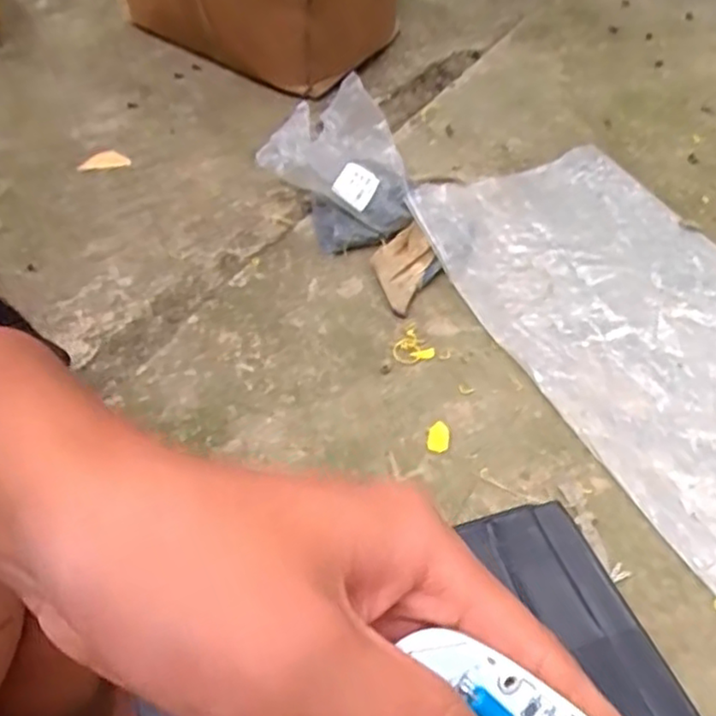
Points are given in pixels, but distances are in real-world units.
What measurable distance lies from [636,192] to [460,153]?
26.4cm

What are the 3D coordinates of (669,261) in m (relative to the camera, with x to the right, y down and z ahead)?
(0.415, -0.129, 0.891)

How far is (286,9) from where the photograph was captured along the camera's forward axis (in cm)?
97.7

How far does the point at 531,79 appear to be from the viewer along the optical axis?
3.770 ft

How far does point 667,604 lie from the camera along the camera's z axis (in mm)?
627

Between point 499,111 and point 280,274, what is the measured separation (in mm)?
473

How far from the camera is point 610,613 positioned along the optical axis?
1.497ft

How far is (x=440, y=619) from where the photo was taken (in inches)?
6.11

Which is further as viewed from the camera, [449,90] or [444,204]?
[449,90]

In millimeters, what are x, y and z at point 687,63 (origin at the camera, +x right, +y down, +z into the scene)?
(582, -520, 1177)

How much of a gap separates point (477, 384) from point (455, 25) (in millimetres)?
800

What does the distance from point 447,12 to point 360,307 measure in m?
0.771

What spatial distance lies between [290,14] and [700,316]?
2.295ft

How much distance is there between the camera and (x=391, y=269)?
0.869 meters

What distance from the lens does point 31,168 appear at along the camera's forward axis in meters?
1.015

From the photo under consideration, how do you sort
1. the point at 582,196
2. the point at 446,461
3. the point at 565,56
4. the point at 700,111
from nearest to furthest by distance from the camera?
the point at 446,461 → the point at 582,196 → the point at 700,111 → the point at 565,56

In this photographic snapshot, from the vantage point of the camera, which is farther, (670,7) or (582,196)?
(670,7)

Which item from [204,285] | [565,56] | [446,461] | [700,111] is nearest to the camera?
[446,461]

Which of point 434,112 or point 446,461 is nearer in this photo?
point 446,461

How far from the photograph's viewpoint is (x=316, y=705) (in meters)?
0.124

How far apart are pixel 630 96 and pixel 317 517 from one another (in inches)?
46.62

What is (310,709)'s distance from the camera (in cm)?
12.4

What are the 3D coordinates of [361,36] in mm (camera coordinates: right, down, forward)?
(6, -519, 1100)
